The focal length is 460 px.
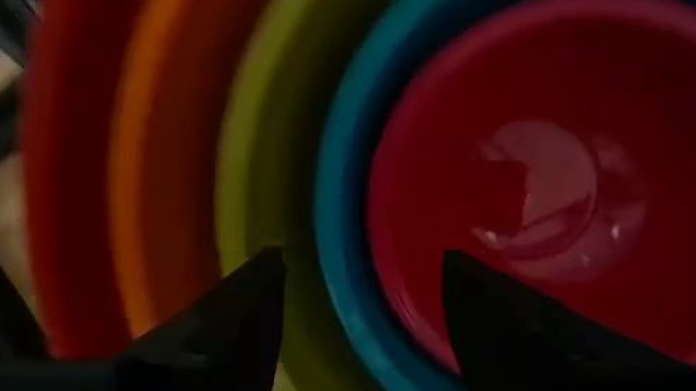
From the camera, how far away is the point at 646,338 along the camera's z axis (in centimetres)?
14.2

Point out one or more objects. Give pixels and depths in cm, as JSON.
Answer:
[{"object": "small magenta-pink bowl", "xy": [553, 175], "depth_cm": 14.9}, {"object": "blue bowl", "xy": [349, 189], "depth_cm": 13.0}, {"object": "green bowl", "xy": [265, 104], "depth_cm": 11.3}, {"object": "orange bowl", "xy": [166, 118], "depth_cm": 10.7}]

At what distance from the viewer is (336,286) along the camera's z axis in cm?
13.2

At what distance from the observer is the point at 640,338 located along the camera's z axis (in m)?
0.142

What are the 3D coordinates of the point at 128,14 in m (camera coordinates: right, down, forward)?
(-0.050, -0.041, 0.101)

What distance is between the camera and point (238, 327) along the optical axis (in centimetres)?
6.6

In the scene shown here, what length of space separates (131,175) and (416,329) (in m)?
0.093

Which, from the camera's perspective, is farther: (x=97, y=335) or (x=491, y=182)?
(x=491, y=182)

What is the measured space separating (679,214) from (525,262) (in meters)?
0.048

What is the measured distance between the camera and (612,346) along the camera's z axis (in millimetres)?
64

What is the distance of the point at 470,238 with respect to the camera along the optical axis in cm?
15.2

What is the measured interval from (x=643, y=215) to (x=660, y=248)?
11mm

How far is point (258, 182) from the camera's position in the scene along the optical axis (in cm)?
11.8

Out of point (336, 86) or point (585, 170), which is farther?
point (585, 170)

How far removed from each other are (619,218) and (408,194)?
71 millimetres

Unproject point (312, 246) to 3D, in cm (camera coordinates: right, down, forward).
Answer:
(-1.1, 1.5, 13.7)

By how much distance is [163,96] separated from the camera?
0.105 m

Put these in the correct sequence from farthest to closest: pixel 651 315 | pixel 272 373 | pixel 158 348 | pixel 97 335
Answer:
pixel 651 315 > pixel 97 335 > pixel 272 373 > pixel 158 348
